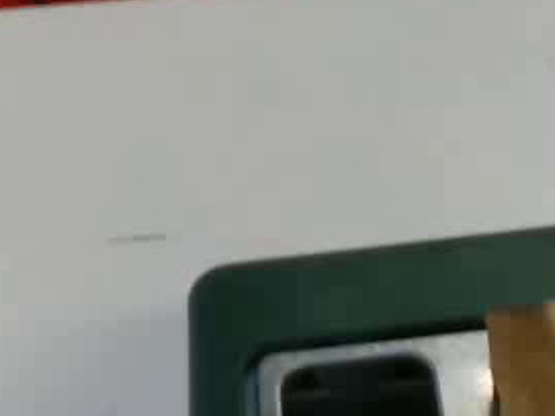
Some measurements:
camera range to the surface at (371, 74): 23.9in.
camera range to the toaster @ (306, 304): 11.9in.
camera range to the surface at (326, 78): 24.0in.
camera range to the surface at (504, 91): 23.1in.
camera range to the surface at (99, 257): 21.7in.
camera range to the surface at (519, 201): 21.2in.
